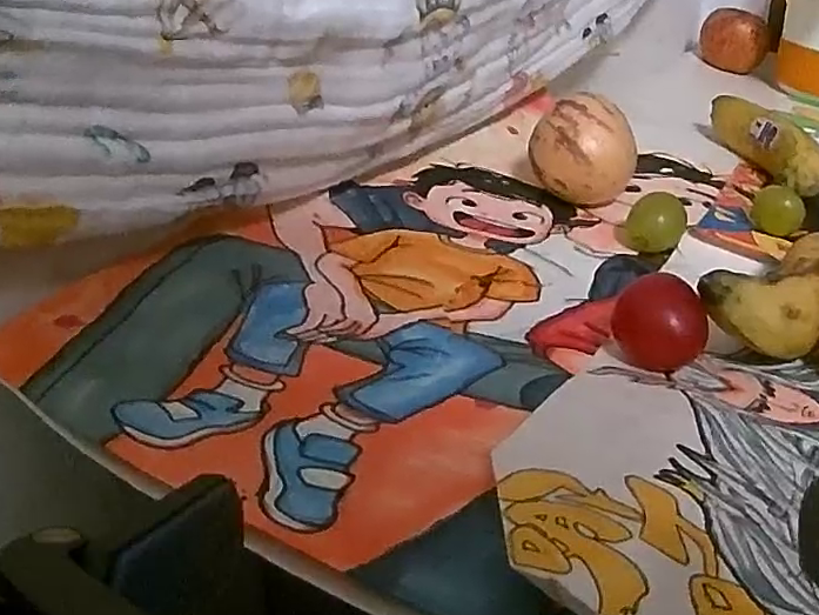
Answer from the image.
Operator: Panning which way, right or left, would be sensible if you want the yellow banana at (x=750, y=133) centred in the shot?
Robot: Right
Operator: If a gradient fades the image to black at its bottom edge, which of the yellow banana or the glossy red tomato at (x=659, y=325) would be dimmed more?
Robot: The glossy red tomato
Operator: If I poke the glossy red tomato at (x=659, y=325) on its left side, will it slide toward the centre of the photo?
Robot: No
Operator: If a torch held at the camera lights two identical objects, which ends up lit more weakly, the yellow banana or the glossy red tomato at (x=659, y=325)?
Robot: The yellow banana
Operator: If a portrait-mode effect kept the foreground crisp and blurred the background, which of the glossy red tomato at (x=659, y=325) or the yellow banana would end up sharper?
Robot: The glossy red tomato
